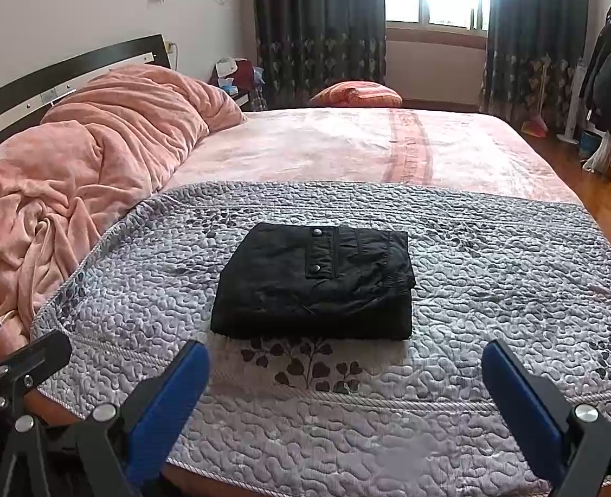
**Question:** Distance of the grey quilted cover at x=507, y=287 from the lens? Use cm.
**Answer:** 55.1 cm.

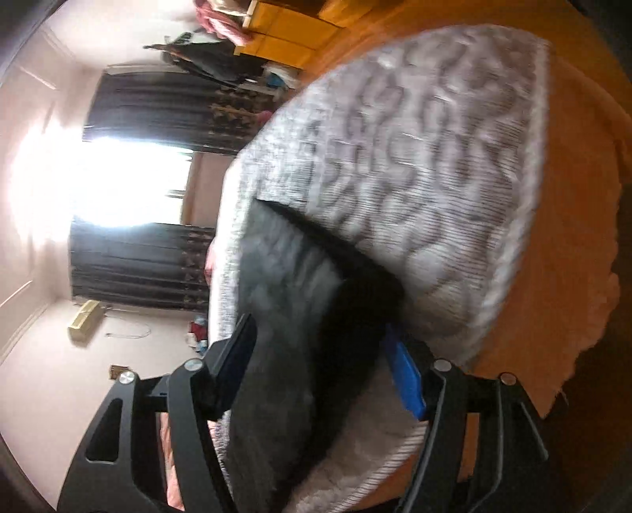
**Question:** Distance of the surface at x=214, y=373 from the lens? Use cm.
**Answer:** 7.4 cm.

